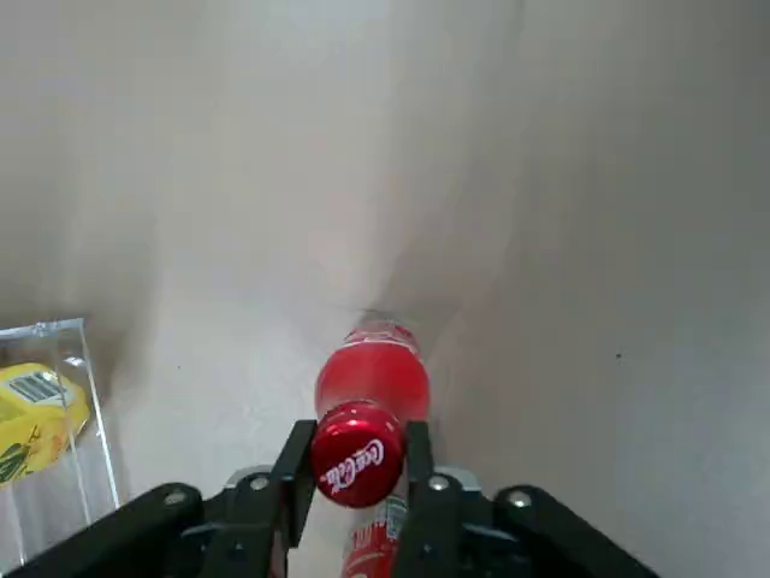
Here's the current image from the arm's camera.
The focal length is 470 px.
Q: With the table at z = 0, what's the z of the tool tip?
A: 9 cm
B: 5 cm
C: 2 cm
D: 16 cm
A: D
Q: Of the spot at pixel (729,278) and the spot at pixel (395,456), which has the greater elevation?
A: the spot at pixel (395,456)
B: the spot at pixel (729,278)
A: A
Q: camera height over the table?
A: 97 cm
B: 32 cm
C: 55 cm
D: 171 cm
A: B
